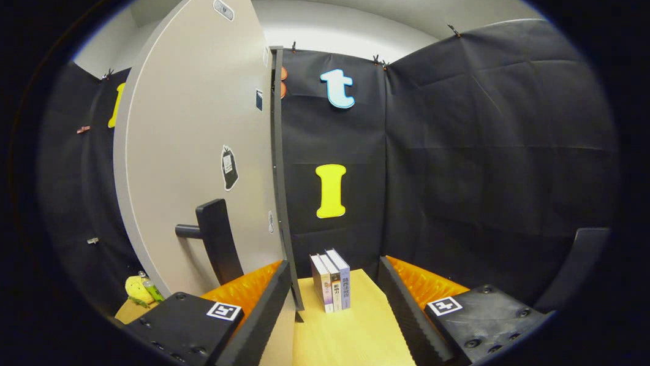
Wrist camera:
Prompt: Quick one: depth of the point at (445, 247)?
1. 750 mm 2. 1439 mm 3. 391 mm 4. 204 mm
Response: 1

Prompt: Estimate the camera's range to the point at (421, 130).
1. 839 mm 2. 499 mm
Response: 1

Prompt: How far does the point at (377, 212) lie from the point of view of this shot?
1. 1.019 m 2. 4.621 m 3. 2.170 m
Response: 1

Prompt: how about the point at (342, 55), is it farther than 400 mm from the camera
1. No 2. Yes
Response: 2

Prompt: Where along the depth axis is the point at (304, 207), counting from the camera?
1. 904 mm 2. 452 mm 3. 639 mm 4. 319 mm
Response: 1

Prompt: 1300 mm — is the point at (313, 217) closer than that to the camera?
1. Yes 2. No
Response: 1

